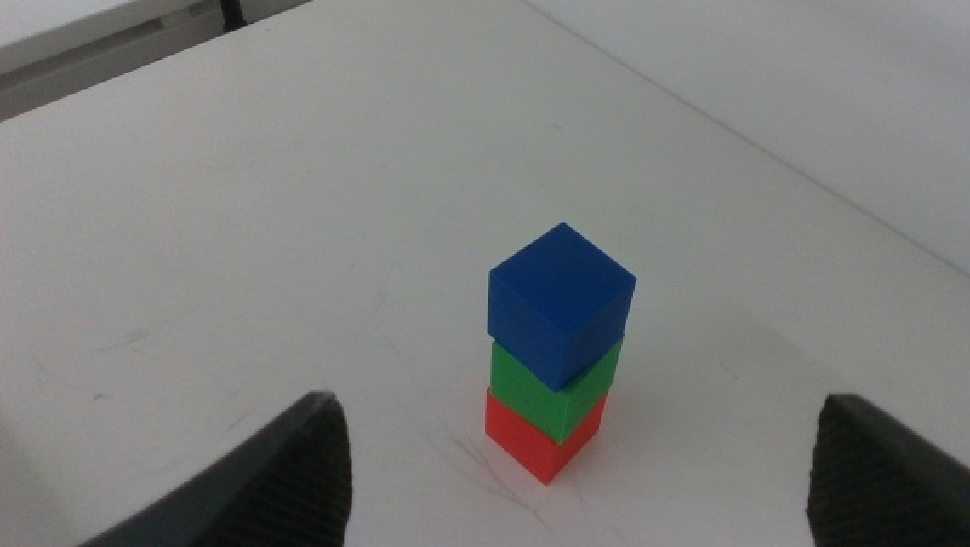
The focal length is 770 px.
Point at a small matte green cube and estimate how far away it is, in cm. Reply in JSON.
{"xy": [553, 409], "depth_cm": 38.4}
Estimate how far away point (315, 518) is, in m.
0.101
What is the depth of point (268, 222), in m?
0.563
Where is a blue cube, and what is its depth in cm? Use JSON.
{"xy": [562, 290], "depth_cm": 34.6}
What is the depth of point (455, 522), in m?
0.424
